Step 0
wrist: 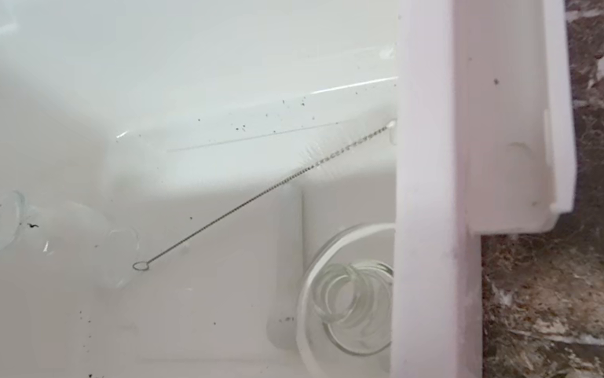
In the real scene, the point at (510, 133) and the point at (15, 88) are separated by 331 millimeters, point to point.
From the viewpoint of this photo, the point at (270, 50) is 329 millimeters away.
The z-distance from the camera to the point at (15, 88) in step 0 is 371 millimeters.
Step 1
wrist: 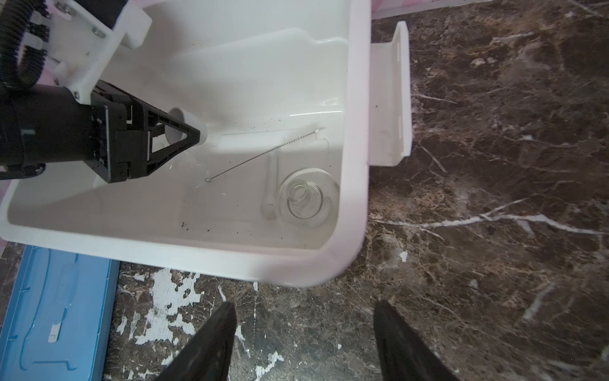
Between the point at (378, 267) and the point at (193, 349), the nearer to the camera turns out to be the point at (193, 349).
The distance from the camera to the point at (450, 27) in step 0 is 118 millimeters.
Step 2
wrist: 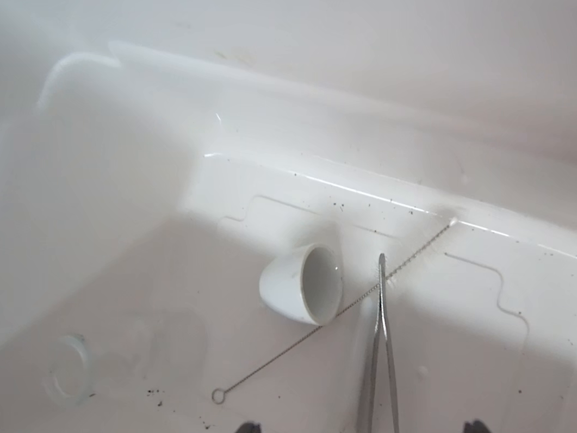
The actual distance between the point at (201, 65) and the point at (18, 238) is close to 128 millimeters.
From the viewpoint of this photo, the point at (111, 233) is 244 millimeters away.
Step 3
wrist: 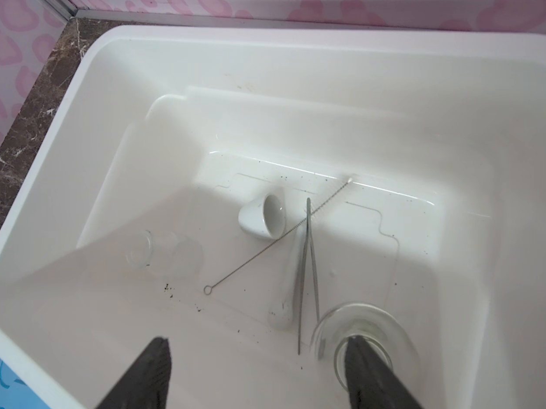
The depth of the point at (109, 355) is 206 millimeters.
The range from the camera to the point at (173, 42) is 203 millimeters.
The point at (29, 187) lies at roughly 212 millimeters from the camera.
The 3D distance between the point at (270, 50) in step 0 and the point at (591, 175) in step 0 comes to 194 millimeters.
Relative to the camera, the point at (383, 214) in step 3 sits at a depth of 296 millimeters.
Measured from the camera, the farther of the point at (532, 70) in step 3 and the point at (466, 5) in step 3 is the point at (466, 5) in step 3.
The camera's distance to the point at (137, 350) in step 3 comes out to 229 millimeters.
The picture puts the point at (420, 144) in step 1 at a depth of 270 millimeters.
